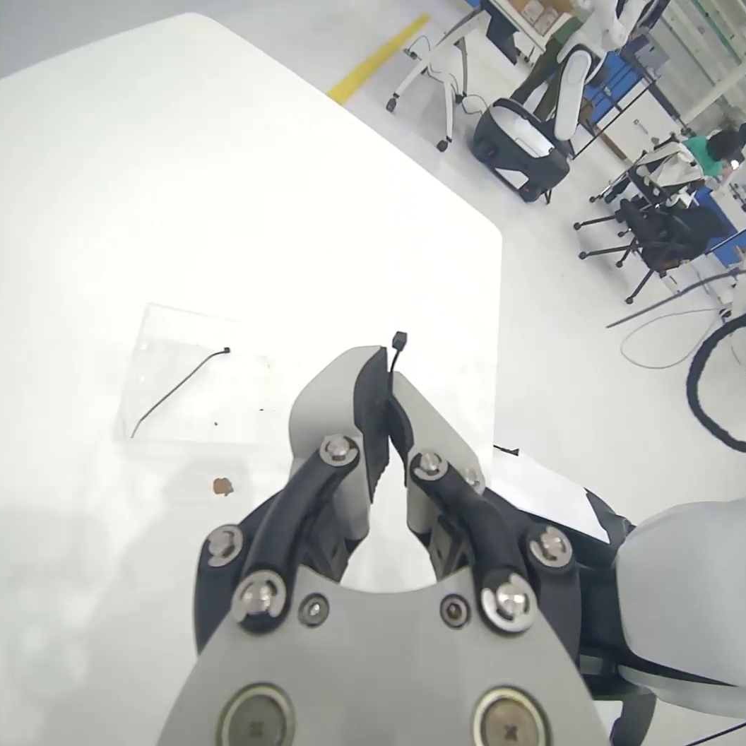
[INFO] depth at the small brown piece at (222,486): 9.2 inches
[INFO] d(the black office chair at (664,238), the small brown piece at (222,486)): 130.3 inches
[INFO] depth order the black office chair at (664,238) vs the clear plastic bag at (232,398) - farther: the black office chair
